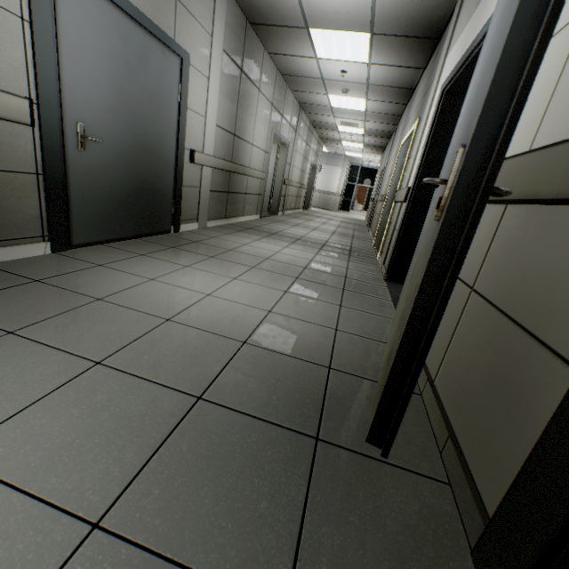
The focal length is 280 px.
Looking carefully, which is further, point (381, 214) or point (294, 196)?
point (294, 196)

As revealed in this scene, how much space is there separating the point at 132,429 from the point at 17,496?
30 cm

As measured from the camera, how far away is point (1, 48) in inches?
72.1

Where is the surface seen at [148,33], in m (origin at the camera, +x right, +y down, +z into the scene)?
(-1.37, -2.52, 2.85)

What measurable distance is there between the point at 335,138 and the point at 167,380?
44.0ft

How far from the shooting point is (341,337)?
193cm

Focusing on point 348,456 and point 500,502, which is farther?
point 348,456

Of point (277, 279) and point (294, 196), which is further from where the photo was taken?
point (294, 196)

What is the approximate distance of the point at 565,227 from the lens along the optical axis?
2.60 feet

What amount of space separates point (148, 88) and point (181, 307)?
2581 millimetres

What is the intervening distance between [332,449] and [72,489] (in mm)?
810

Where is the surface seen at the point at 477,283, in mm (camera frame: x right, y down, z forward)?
(823, -6, 1211)

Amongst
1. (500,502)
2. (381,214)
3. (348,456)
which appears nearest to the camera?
(500,502)

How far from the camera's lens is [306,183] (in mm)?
12648

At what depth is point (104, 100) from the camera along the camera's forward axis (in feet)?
8.42

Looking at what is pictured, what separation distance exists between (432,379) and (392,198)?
4293 millimetres

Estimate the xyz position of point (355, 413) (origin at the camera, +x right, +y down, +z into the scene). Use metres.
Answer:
(0.31, 0.57, 1.26)

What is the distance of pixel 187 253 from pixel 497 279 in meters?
2.84

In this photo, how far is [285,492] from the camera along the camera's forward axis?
2.88ft

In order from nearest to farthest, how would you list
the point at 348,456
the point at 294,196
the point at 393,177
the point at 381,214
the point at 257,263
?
the point at 348,456, the point at 257,263, the point at 393,177, the point at 381,214, the point at 294,196

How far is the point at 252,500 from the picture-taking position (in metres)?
0.84

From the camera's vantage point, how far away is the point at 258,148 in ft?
20.9

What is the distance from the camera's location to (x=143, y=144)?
3129 millimetres
